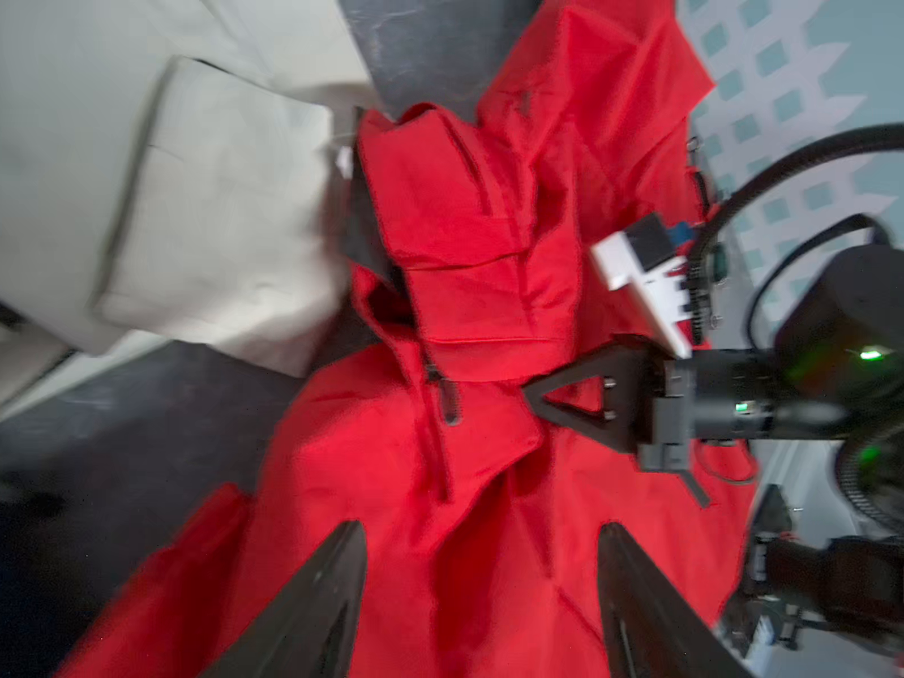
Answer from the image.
From where this photo was taken, how far away is the red jacket? -> 23.2 centimeters.
Q: lateral offset of the red jacket from the end effector's fingertips. -> 0.3 centimeters right.
